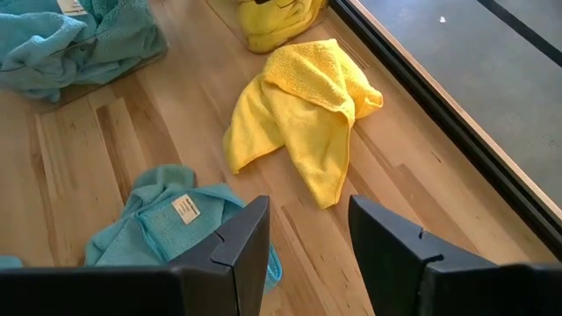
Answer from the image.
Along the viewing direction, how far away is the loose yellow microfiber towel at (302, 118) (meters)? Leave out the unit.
0.368
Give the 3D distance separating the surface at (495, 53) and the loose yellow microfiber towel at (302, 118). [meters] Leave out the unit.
1.576
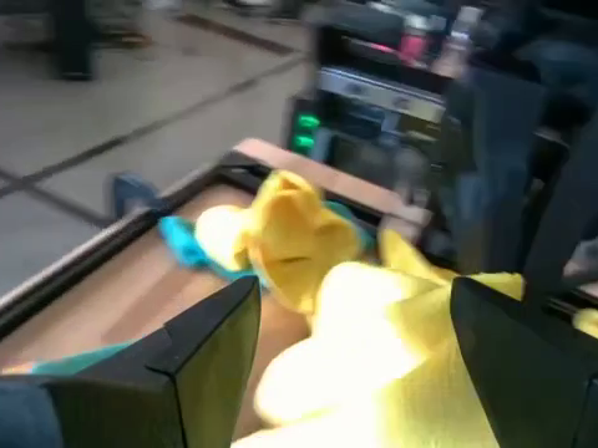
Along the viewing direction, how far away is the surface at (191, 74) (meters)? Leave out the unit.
3.507
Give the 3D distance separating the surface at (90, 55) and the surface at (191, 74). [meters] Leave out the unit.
0.794
